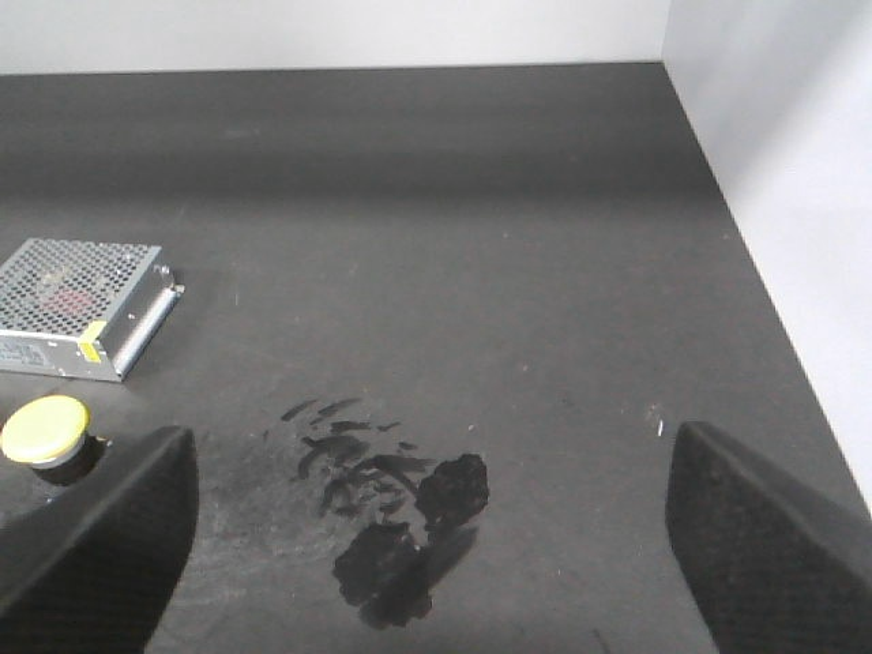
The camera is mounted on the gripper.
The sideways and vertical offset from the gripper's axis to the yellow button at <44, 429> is 18.9 centimetres left and 10.5 centimetres down.
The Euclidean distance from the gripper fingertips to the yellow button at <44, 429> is 28.6 centimetres.
